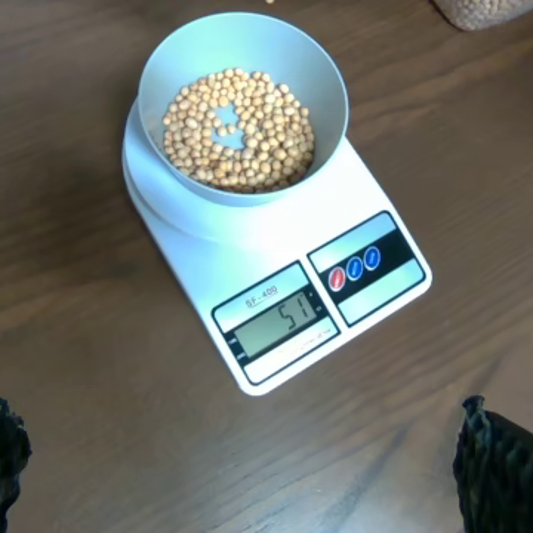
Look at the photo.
| the scale at (277,253) along-axis distance ahead of gripper | 21.3 cm |
| the scale at (277,253) lateral side vs the fingertips | right |
